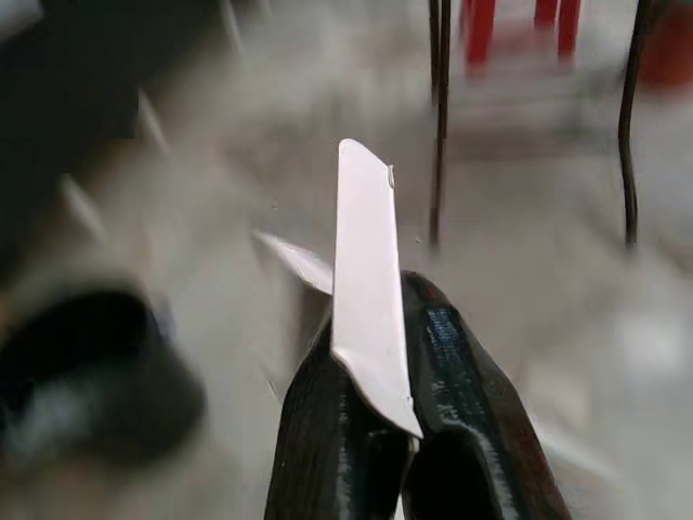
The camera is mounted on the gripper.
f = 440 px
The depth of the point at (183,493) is 806 mm.
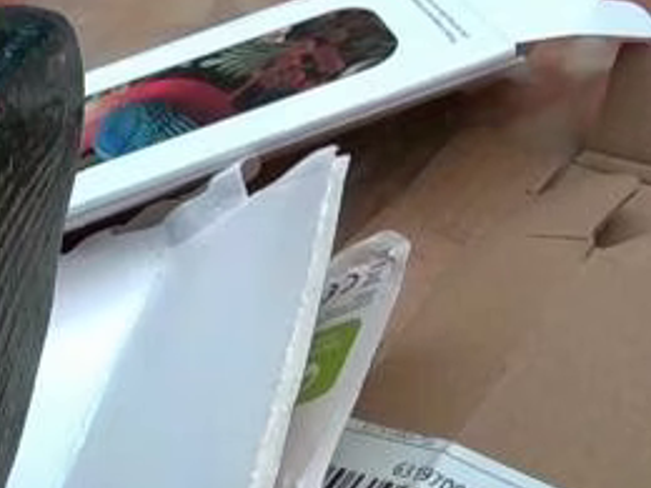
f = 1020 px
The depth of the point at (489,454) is 165 mm.
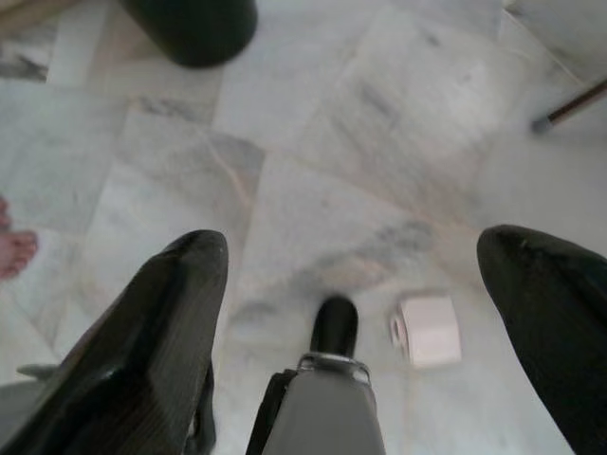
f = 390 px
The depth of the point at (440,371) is 623 mm.
